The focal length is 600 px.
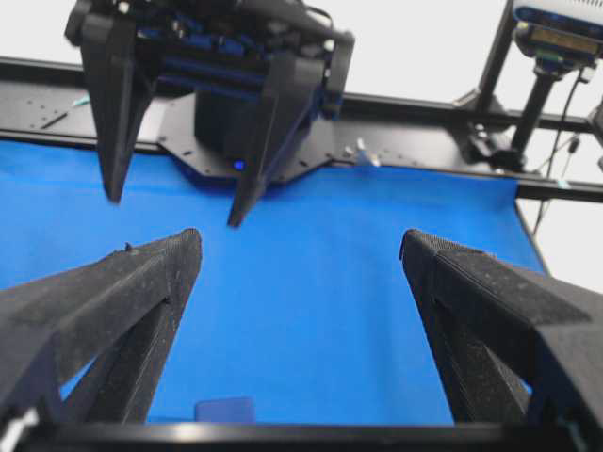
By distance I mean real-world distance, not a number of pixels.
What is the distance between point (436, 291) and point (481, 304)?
27mm

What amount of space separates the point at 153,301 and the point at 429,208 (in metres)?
0.567

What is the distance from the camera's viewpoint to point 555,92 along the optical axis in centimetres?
90.9

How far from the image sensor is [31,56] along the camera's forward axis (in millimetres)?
830

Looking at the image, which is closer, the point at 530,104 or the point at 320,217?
the point at 320,217

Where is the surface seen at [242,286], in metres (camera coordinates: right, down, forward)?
(-0.045, 0.059, 0.546)

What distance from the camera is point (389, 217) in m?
0.646

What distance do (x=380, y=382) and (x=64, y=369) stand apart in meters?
0.424

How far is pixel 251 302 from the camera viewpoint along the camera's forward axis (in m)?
0.534

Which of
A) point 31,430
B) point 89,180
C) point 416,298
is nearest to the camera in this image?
point 31,430

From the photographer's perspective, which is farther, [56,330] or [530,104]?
[530,104]

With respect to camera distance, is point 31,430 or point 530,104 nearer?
point 31,430

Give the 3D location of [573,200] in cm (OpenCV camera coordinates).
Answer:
(33.5, -2.6, 71.2)

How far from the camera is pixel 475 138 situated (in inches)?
31.11

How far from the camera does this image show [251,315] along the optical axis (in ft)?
1.713

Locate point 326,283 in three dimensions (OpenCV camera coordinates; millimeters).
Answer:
(32, 58, 561)

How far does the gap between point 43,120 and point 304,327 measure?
42.2 centimetres

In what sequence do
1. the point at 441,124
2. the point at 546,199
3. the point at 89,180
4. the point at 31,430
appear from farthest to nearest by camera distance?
the point at 441,124 → the point at 546,199 → the point at 89,180 → the point at 31,430

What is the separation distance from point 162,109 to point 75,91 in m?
0.117

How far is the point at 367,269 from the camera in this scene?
22.94 inches

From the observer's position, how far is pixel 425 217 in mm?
652

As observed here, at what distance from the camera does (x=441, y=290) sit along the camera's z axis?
13.4 centimetres

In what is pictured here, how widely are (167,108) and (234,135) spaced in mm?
121
